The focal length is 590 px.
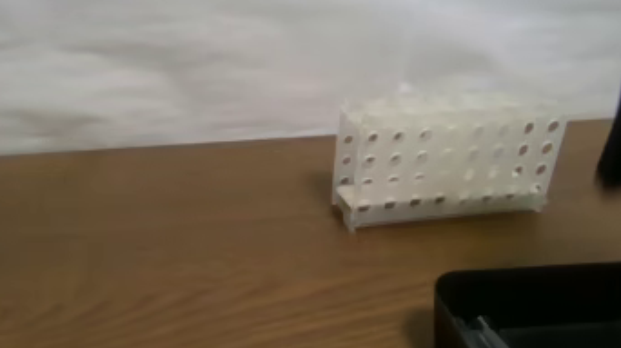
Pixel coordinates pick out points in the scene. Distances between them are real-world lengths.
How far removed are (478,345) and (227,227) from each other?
0.21 meters

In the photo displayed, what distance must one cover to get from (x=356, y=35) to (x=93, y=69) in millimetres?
268

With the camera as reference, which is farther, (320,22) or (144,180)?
(320,22)

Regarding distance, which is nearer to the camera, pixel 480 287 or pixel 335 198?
pixel 480 287

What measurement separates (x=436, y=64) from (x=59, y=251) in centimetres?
43.6

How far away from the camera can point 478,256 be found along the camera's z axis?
46.3cm

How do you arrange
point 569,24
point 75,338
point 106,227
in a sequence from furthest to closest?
1. point 569,24
2. point 106,227
3. point 75,338

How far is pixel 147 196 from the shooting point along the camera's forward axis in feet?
1.71

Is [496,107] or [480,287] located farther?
[496,107]

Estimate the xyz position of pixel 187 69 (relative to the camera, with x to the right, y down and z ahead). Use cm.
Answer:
(-12.5, -10.5, 59.6)

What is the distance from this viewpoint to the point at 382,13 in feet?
2.04

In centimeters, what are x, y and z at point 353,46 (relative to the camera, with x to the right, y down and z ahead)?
(4.1, -13.0, 62.8)

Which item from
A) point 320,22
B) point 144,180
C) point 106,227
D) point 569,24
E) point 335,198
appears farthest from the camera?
point 569,24

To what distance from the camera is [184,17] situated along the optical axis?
572 mm

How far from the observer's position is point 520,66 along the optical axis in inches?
27.09

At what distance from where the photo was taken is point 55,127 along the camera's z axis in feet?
1.92

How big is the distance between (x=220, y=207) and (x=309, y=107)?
18.7 centimetres

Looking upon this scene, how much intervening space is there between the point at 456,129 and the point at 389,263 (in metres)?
0.12

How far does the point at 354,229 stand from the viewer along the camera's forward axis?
0.49m

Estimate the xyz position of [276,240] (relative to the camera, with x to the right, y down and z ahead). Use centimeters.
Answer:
(-2.8, 5.3, 46.5)

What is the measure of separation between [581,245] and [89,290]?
379mm

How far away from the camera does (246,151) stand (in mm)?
618

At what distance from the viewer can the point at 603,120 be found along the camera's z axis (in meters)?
0.75
